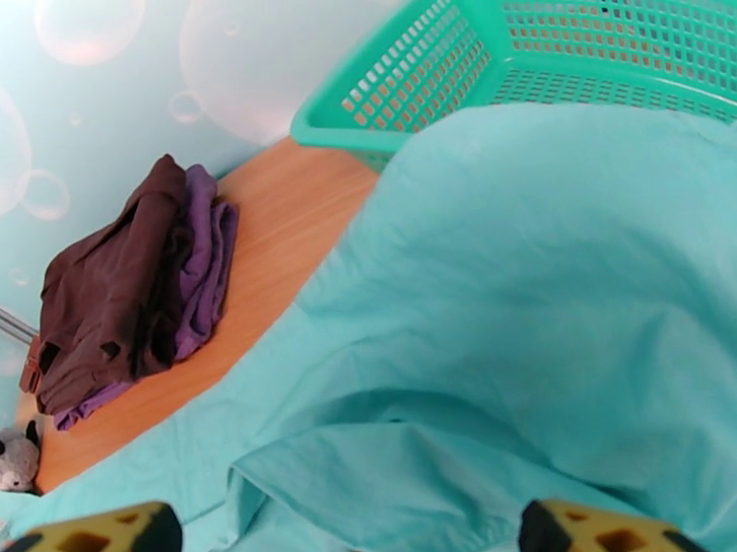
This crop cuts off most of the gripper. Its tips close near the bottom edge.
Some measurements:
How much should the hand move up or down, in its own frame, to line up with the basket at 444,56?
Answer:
Up: 14.0 cm.
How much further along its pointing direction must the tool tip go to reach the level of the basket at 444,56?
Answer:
29.7 cm.
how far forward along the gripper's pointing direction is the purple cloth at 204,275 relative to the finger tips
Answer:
29.1 cm.
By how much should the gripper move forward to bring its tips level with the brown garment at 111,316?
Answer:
19.9 cm.
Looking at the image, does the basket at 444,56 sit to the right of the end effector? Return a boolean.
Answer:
True
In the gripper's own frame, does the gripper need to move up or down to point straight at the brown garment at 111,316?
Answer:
Down.
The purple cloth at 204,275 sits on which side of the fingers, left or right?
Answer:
Left.
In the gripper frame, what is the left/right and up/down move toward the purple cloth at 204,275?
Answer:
Left: 13.6 cm; down: 5.1 cm.
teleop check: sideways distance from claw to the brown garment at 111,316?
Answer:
Left: 18.6 cm.
